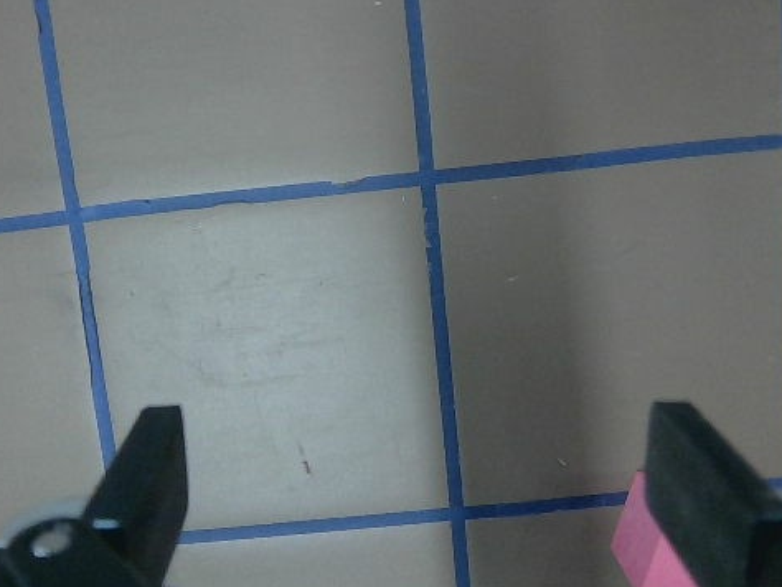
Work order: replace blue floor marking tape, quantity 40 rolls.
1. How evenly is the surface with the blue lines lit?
It is lit unevenly, with a brighter patch towards the left and dimmer shading on the right.
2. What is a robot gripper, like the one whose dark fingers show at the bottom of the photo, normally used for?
It is normally used for grasping, holding and moving objects.
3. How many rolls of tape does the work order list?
40 rolls
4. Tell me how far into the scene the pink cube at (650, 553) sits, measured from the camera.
Roughly 48.6 centimetres
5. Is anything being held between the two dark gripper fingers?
No, the fingers are apart and nothing is held between them.
